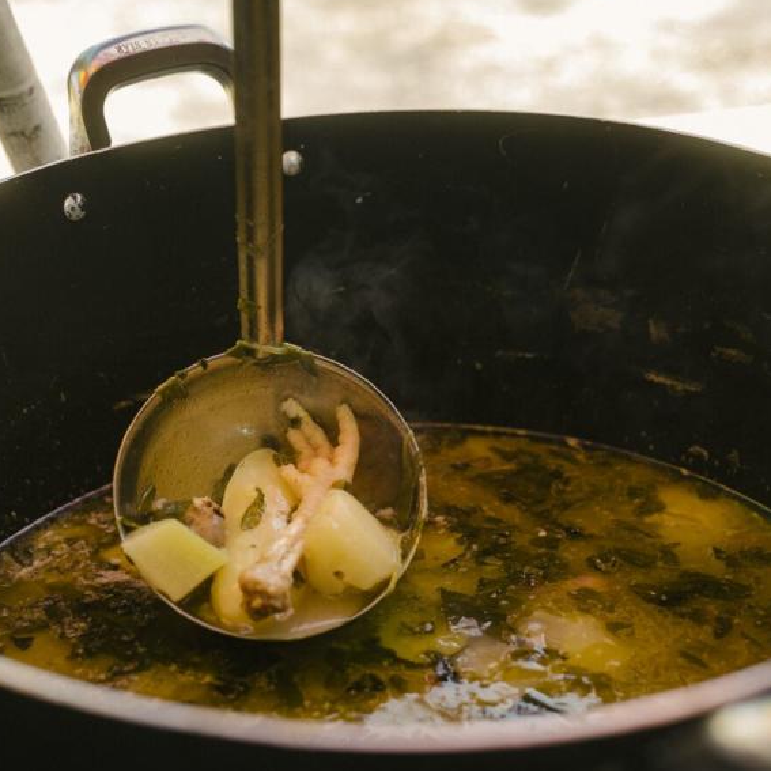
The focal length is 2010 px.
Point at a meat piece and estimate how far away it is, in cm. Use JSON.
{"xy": [309, 491], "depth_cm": 66.7}
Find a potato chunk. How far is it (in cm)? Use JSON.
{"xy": [172, 556], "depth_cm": 65.6}
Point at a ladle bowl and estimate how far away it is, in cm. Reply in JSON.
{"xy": [250, 422], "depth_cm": 70.9}
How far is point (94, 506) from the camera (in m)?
0.79
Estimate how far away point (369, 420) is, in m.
0.71
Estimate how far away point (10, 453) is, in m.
0.76
